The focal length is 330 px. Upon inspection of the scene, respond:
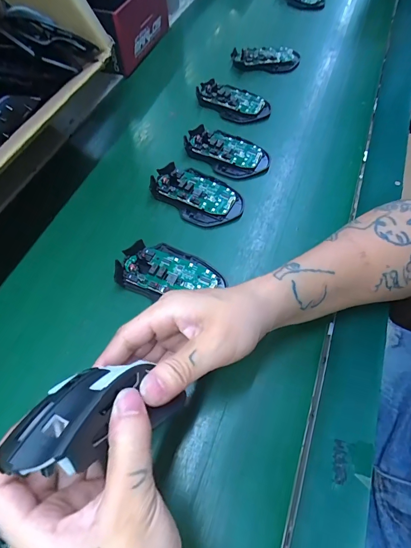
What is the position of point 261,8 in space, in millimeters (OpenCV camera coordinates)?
(132, -620, 778)

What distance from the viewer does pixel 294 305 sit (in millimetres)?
262

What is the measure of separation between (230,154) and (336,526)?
0.401m

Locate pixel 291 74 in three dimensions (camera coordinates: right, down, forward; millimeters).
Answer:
(144, -336, 561)

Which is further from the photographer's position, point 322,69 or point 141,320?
point 322,69

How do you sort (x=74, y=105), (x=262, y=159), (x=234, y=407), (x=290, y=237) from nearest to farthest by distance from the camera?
(x=234, y=407) → (x=290, y=237) → (x=262, y=159) → (x=74, y=105)

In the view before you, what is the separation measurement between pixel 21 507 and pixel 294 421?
225 millimetres

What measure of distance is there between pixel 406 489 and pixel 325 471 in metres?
0.147

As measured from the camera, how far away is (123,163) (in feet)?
1.528

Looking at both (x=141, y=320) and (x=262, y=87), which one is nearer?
(x=141, y=320)

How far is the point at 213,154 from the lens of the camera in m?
0.440

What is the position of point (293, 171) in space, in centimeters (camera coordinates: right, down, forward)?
(11.5, -13.5, 43.9)

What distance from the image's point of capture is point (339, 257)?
0.281 metres

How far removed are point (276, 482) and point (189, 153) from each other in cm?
38.8

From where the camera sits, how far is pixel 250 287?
0.256 metres

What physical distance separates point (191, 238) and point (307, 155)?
21.9cm

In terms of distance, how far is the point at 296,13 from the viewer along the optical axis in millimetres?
674

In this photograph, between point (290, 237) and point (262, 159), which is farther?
point (262, 159)

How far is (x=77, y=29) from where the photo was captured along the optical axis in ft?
1.210

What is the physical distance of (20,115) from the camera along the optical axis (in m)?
0.354

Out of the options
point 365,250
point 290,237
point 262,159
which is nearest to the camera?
point 365,250

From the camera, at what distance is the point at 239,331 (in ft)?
0.732

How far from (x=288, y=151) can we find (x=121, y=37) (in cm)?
30.6
